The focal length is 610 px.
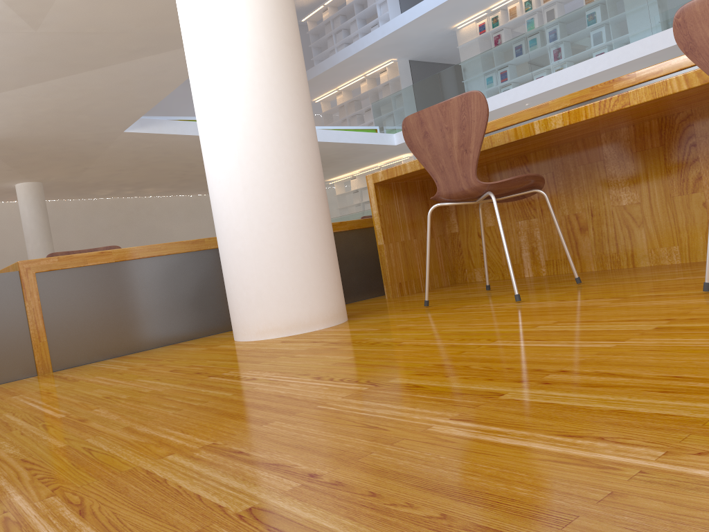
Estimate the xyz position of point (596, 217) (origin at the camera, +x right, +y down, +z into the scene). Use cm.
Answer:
(100, -20, 255)

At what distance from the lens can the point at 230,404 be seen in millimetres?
1145

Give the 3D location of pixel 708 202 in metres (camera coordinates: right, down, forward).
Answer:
(1.27, -0.23, 2.21)

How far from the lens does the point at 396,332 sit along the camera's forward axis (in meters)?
1.75

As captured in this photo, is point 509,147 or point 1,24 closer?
point 509,147

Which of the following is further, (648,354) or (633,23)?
(633,23)

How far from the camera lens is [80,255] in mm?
2294

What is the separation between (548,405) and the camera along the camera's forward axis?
0.81 meters

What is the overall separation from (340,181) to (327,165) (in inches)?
87.1

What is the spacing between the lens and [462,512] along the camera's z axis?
0.54 m

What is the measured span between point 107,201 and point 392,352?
508 inches

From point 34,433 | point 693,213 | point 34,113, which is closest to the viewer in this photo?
point 34,433

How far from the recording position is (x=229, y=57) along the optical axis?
2074 millimetres

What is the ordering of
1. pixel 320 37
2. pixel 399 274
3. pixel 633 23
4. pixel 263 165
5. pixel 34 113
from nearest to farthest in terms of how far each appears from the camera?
pixel 263 165, pixel 399 274, pixel 34 113, pixel 633 23, pixel 320 37

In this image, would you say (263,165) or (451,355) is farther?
(263,165)

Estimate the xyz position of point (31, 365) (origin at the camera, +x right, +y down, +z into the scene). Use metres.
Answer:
(-1.14, 0.35, 2.17)

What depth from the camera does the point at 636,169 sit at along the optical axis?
2.39 meters

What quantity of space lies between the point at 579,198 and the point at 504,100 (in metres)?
7.57

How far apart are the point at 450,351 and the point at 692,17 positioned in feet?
3.23

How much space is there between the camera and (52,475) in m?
0.87

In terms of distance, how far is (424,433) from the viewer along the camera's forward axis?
2.55ft

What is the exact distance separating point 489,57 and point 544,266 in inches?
314

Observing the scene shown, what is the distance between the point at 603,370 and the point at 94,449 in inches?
31.8
